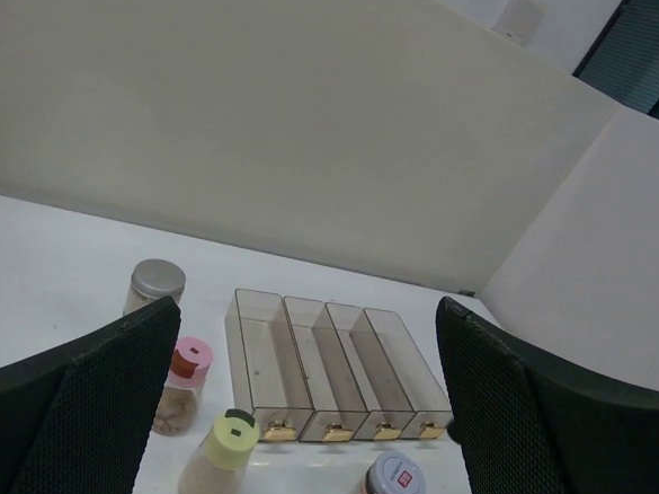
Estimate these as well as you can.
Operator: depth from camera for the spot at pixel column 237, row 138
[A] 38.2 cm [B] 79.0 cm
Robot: B
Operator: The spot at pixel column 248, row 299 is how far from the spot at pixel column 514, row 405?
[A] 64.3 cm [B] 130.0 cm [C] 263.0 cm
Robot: A
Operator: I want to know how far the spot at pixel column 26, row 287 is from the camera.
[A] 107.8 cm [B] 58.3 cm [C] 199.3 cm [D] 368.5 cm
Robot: B
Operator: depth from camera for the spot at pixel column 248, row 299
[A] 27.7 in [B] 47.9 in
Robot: A
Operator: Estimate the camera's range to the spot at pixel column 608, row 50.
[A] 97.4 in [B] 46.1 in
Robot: A
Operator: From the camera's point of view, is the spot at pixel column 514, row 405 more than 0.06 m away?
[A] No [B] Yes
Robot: B
